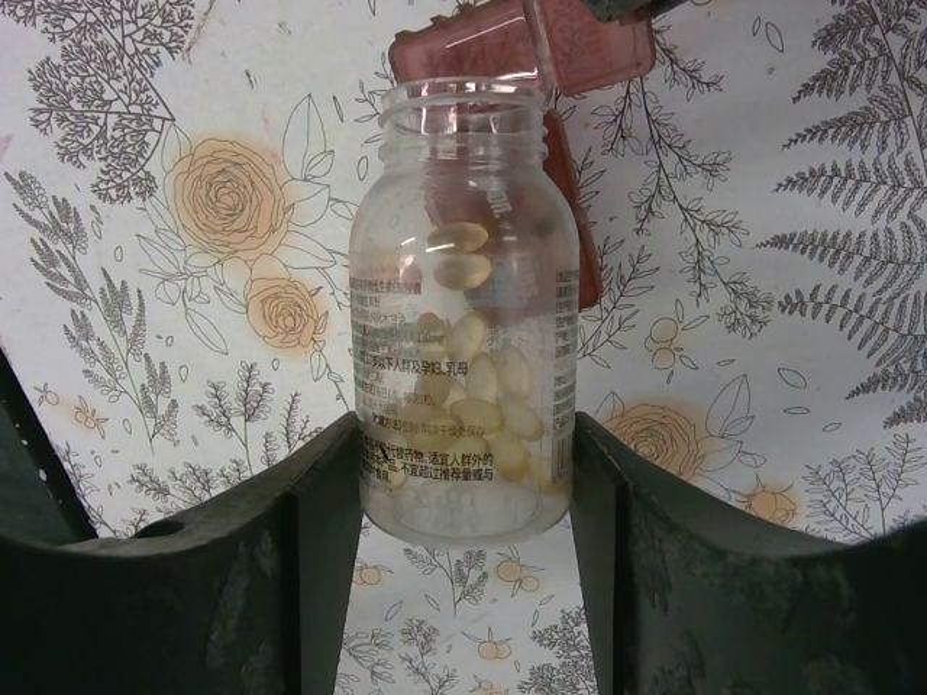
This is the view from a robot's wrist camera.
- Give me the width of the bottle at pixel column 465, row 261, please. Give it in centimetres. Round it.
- 5 cm
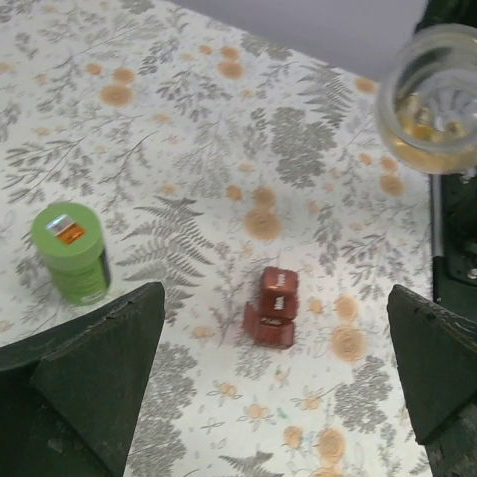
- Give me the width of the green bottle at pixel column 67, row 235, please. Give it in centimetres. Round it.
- 5 cm
